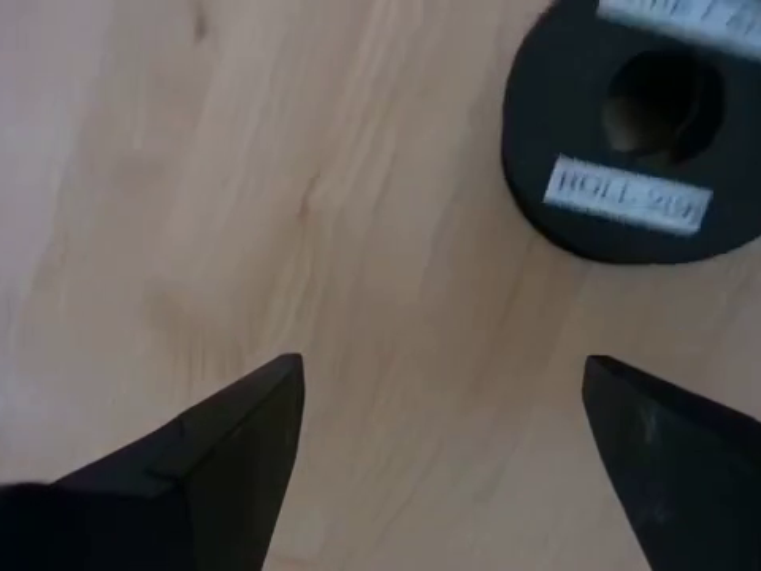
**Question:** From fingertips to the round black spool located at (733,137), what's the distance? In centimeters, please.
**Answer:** 7.9

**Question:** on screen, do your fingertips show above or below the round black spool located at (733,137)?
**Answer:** below

